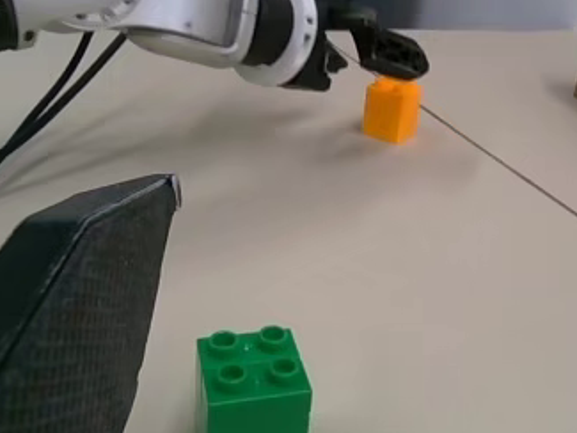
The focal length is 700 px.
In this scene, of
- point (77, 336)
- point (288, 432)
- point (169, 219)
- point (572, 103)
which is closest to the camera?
point (77, 336)

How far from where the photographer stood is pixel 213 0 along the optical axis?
343 millimetres

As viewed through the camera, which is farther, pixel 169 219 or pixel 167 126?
pixel 167 126

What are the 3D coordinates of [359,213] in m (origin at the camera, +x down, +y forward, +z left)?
(-0.002, 0.388, -0.040)

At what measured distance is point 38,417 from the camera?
0.066 metres

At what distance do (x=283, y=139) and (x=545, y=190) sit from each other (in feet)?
0.576

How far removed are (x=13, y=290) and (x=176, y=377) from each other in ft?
0.668

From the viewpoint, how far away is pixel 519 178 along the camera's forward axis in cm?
44.8

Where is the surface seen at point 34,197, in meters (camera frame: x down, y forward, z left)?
(-0.010, 0.375, 0.127)

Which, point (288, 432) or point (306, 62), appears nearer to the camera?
point (288, 432)

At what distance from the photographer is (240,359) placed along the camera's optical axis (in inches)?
8.74

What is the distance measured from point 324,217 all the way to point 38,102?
22.6cm

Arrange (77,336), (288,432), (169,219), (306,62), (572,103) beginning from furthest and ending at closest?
(572,103) → (306,62) → (288,432) → (169,219) → (77,336)

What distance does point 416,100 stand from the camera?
0.488 meters

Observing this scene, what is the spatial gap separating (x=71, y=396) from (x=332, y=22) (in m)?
0.369

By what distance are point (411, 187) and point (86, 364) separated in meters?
0.362

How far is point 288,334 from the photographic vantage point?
23.3cm

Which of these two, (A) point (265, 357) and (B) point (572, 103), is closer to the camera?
(A) point (265, 357)

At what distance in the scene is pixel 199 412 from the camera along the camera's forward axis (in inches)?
8.94

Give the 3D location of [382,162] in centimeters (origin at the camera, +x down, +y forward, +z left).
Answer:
(-3.6, 45.3, -6.2)

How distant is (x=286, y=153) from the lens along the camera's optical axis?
0.451 meters

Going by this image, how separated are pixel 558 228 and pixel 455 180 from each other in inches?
2.97

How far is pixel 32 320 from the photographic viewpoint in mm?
65
